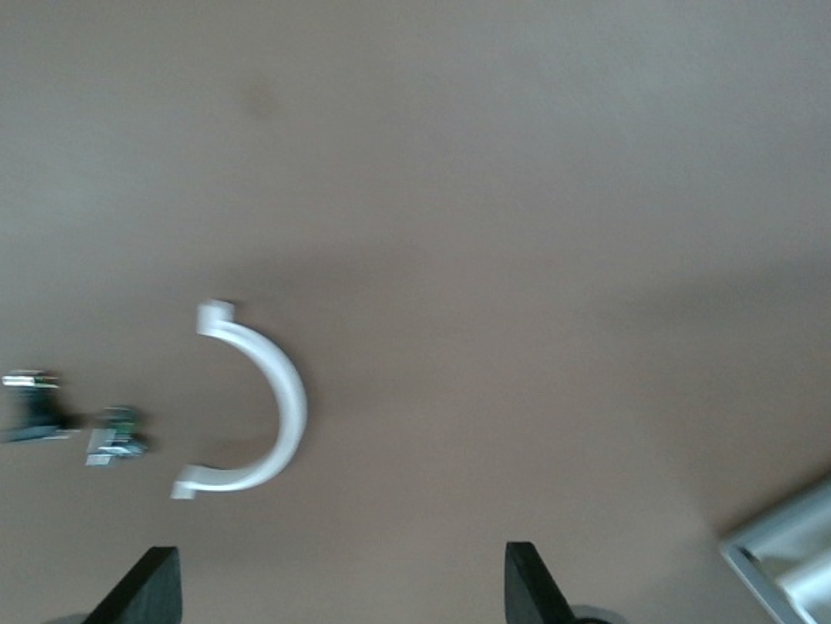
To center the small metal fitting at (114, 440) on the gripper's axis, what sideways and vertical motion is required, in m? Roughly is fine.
left: 0.24 and down: 0.05

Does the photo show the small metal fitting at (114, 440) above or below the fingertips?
above

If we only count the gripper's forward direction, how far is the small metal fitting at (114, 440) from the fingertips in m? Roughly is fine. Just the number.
0.34

